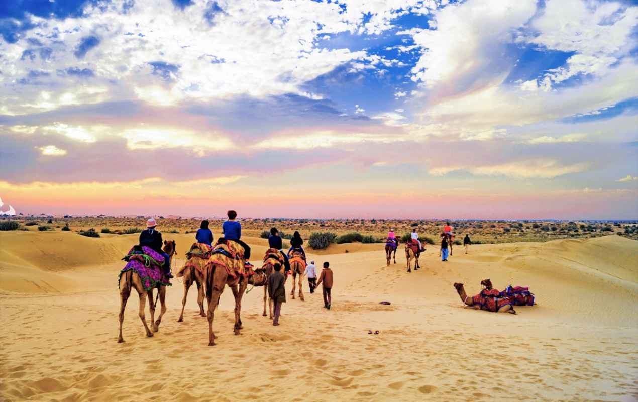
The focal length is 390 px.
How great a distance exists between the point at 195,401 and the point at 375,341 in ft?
17.5

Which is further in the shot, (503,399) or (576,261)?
(576,261)

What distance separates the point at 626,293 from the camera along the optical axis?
801 inches

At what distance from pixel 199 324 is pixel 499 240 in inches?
1946

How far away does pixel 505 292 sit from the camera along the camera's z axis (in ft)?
58.7

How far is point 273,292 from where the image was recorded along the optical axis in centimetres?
1221

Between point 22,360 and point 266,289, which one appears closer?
point 22,360

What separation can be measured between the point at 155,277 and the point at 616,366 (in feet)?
37.9

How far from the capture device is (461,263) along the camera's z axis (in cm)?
2602

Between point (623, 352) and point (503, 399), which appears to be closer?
point (503, 399)

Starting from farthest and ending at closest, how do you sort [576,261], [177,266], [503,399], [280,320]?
1. [177,266]
2. [576,261]
3. [280,320]
4. [503,399]

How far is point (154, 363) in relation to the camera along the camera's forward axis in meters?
8.37

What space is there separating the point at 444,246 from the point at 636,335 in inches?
549

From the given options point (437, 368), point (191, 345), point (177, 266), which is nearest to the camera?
point (437, 368)

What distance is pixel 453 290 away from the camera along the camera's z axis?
21.6 metres

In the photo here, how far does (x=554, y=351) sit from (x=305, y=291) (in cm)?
1367

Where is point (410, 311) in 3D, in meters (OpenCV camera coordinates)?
(3.84, 4.62, 16.19)

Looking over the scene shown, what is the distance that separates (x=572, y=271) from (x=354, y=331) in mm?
18921

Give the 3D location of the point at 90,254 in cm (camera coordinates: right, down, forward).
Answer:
(-1991, 466, 3362)

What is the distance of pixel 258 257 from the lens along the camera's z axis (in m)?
38.8

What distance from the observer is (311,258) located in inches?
1475

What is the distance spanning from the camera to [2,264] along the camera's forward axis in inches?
934

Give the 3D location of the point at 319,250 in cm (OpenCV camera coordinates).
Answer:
(8, 554, 4328)
